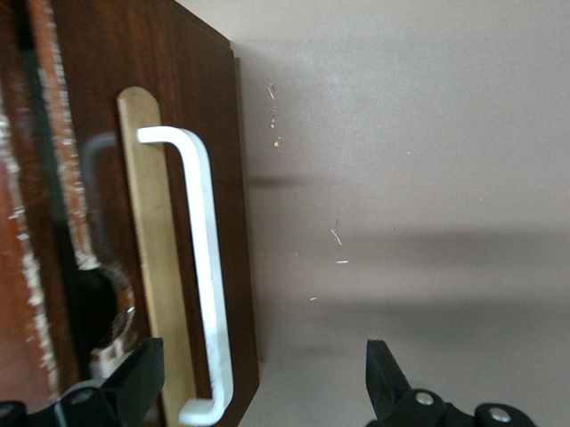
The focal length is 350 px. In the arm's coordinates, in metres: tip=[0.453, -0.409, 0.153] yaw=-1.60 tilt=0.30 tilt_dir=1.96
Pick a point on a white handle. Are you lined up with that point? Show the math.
White handle: at (199, 411)
Going straight down, the gripper lands at: (324, 248)
Gap right in the image: about -0.045 m
Gap up in the image: about -0.051 m
Image right, in the arm's axes = (cos(yaw), sin(yaw)) = (cos(-1.60), sin(-1.60)) = (-0.029, -1.000)
Image up, in the arm's axes = (-sin(yaw), cos(yaw)) = (1.000, -0.029)
Move = gap right * image right + gap up * image up = -0.045 * (-0.029, -1.000) + (-0.051) * (1.000, -0.029) = (-0.050, 0.046) m
New position = tip + move = (0.453, -0.409) + (-0.050, 0.046) = (0.403, -0.363) m
Length of the move = sqrt((-0.050)^2 + 0.046^2) = 0.068 m
Lined up (within 0.02 m)? 0.068 >= 0.02, so no
